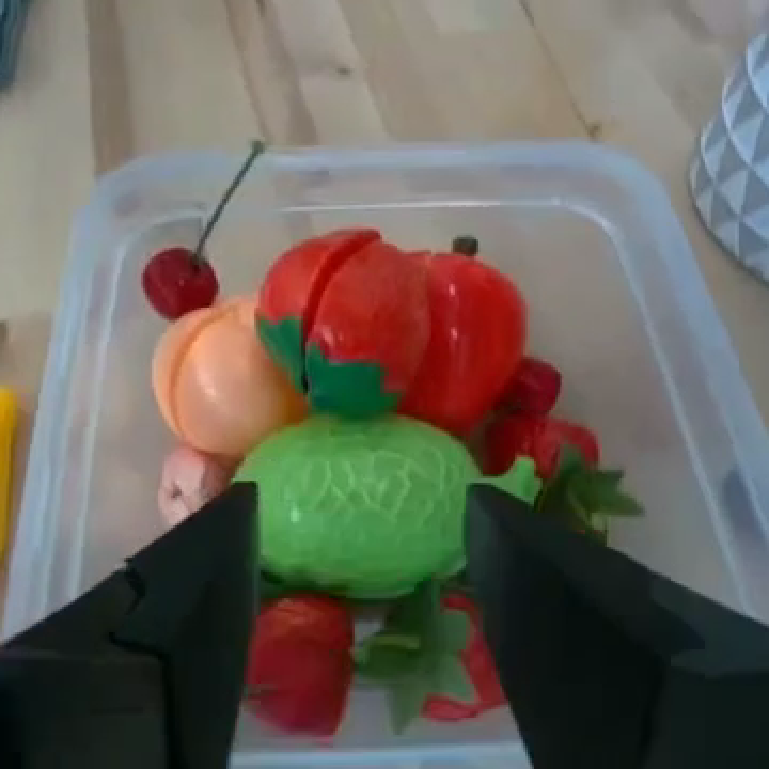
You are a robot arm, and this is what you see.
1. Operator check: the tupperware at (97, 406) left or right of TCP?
left
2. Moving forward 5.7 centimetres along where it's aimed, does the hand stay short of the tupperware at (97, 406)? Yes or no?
yes
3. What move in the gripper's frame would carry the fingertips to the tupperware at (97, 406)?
left by 8.2 centimetres, down by 3.3 centimetres and forward by 13.0 centimetres
